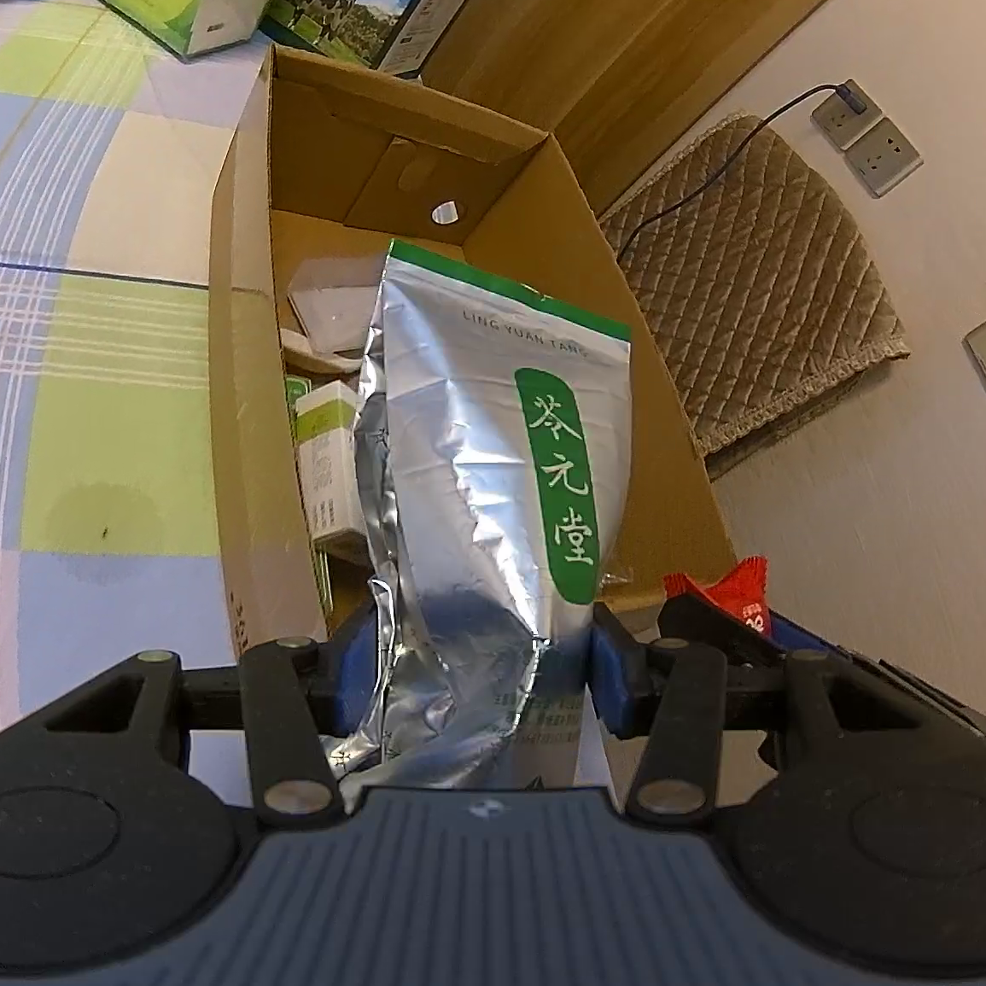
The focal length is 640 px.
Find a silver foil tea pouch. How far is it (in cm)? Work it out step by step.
Pixel: (489, 464)
Endpoints: (366, 524), (614, 545)
Size in the image = √((614 - 366)² + (545 - 524)²) = 249 px
Actual size ≈ 5.5 cm
Depth = focal length × actual size / size in the image = 640 × 5.5 / 249 = 14.1 cm
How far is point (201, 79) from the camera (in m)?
0.434
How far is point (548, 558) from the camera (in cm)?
13.1
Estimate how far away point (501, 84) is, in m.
0.742
